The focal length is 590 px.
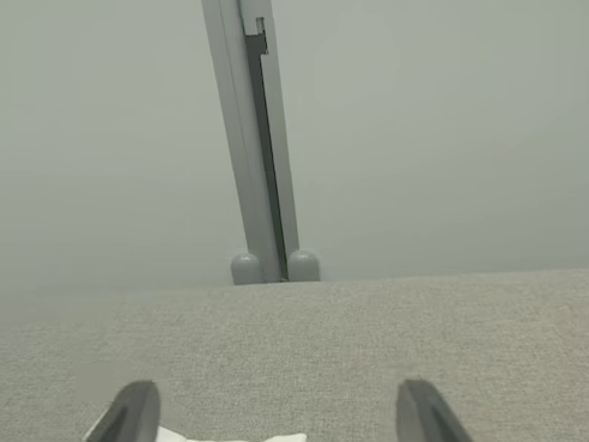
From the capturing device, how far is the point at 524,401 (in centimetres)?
27.2

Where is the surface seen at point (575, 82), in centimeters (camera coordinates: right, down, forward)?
(28.1, -13.6, 64.3)

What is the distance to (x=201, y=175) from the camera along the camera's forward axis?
73.3cm

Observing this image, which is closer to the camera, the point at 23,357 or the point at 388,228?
the point at 23,357

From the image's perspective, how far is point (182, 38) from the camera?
26.40 inches

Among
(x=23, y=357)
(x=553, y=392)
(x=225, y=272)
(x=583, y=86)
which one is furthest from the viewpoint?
(x=225, y=272)

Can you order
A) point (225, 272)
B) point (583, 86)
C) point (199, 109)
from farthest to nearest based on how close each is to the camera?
point (225, 272)
point (199, 109)
point (583, 86)

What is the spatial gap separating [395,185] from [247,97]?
0.638ft

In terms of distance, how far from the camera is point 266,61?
2.204ft

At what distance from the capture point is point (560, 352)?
30.9 cm

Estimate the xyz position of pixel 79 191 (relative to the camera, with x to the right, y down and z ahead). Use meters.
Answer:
(-0.273, -0.037, 0.756)

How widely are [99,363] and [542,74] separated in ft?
1.729

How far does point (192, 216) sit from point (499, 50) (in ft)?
1.269

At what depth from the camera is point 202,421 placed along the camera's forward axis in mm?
279

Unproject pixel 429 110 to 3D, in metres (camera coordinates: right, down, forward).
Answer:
(0.141, -0.113, 0.671)

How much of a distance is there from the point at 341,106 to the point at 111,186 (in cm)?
29.7

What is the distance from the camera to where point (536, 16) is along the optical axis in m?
0.624

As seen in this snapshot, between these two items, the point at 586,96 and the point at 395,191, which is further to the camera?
the point at 395,191

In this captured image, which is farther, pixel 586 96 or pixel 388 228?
pixel 388 228

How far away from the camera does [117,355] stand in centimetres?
34.9

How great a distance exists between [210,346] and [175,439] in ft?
0.322

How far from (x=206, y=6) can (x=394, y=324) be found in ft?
1.434

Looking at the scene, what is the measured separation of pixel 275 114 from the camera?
694 millimetres
